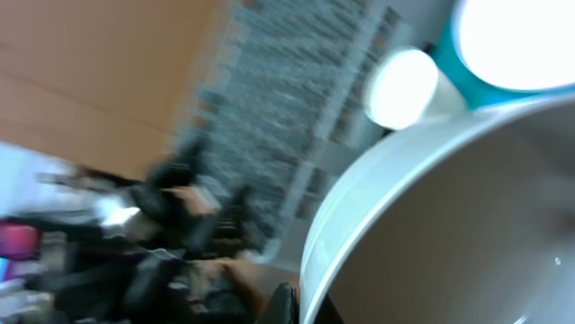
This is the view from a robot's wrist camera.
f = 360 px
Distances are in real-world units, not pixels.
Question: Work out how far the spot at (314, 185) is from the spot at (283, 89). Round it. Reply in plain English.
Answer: As the crow flies, the spot at (314, 185) to the spot at (283, 89) is 0.27m.

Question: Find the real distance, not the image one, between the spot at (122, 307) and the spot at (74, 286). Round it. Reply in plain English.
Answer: The straight-line distance between the spot at (122, 307) and the spot at (74, 286) is 0.05m.

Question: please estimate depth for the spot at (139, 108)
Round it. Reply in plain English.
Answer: The estimated depth of the spot at (139, 108) from the camera is 0.88m.

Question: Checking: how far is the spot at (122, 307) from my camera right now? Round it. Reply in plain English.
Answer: The camera is separated from the spot at (122, 307) by 0.39m.

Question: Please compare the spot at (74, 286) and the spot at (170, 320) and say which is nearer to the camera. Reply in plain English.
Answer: For the spot at (74, 286) versus the spot at (170, 320), closer to the camera is the spot at (74, 286).

